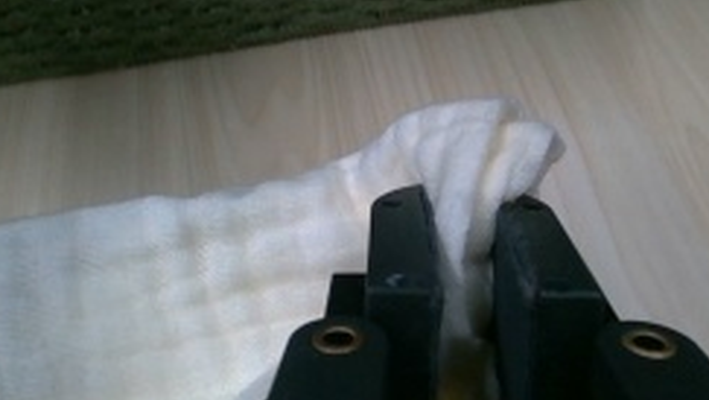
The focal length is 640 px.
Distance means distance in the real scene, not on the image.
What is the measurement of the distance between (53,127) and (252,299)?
0.746ft

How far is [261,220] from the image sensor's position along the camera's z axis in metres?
0.095

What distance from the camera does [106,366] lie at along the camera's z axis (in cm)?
8.6

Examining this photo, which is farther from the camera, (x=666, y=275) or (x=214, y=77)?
(x=214, y=77)

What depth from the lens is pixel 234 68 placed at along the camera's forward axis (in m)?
0.292

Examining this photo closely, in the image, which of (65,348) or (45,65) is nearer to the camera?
(65,348)

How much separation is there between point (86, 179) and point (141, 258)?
0.630 feet

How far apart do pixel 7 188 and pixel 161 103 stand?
70mm

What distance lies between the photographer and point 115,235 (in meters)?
0.092

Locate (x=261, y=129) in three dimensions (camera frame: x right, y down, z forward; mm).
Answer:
(-39, -30, 273)

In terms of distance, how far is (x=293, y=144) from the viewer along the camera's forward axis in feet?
0.880

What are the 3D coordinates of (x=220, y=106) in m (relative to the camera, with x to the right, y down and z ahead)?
(-0.058, -0.041, 0.281)

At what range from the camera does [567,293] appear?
0.231 ft

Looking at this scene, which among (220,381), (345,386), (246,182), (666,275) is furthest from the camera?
(246,182)

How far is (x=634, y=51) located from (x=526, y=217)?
0.233 meters

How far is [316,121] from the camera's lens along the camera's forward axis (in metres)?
0.274

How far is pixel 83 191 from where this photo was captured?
262mm

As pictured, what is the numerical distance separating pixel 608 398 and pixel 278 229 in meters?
0.051

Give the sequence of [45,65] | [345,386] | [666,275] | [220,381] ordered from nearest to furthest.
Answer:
1. [345,386]
2. [220,381]
3. [666,275]
4. [45,65]

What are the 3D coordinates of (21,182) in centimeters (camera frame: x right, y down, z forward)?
(-13.5, -0.7, 26.7)

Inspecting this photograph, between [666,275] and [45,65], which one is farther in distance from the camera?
[45,65]

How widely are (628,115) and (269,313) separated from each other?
227 millimetres

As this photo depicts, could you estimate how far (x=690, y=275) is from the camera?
0.751 ft
